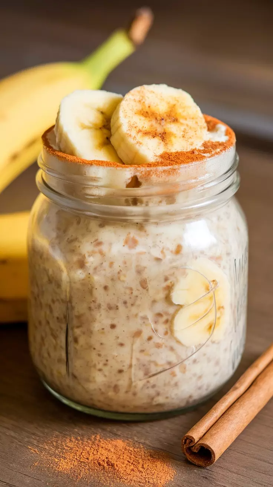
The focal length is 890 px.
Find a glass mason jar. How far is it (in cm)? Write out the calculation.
Location: (137, 282)
Edge pixels: (135, 418), (139, 167)
Size in pixels = sqrt((139 - 135)^2 + (418 - 167)^2) = 251 px
Real size ≈ 9.0 cm
Depth = focal length * real size / size in pixels = 890 * 9.0 / 251 = 31.9 cm
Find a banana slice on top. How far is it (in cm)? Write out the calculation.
Location: (155, 123)
Edge pixels: (112, 133), (201, 113)
Size in pixels = sqrt((201 - 112)^2 + (133 - 113)^2) = 91 px
Real size ≈ 3.3 cm
Depth = focal length * real size / size in pixels = 890 * 3.3 / 91 = 32.3 cm
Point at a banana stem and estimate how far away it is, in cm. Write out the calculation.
Location: (118, 47)
Edge pixels: (91, 76), (151, 12)
Size in pixels = sqrt((151 - 91)^2 + (76 - 12)^2) = 88 px
Real size ≈ 4.6 cm
Depth = focal length * real size / size in pixels = 890 * 4.6 / 88 = 46.5 cm
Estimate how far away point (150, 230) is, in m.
0.309
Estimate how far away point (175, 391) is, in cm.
32.4
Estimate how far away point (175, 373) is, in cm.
32.0
